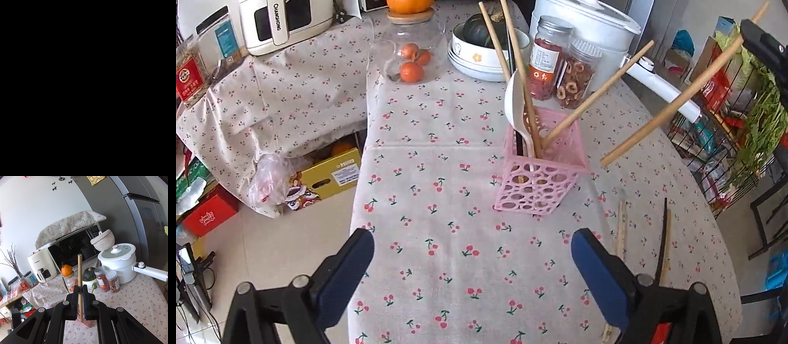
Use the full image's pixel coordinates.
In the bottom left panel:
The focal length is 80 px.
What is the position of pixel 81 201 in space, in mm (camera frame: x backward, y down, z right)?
(-825, -758, -21)

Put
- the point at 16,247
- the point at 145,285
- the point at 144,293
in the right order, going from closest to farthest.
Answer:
the point at 144,293
the point at 145,285
the point at 16,247

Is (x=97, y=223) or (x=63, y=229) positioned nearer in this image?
(x=63, y=229)

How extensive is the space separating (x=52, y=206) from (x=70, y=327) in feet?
3.760

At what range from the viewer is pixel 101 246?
1.623ft

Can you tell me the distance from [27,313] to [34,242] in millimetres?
986

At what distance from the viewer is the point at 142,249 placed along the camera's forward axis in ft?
1.593

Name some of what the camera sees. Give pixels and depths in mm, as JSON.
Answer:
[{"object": "wooden chopstick", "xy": [80, 273], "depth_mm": 126}]

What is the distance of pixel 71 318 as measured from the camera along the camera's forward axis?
0.058 meters

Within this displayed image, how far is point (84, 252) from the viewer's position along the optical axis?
2.167ft

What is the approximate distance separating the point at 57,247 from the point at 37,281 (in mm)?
422

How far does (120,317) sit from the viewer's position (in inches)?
1.87

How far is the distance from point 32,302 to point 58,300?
12.88 inches

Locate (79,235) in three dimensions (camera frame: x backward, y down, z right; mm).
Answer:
(-610, -190, -37)

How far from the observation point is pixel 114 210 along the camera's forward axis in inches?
21.74

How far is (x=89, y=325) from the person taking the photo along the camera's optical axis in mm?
257

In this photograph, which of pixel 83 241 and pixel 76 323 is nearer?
pixel 76 323

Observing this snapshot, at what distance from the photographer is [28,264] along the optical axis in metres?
0.823
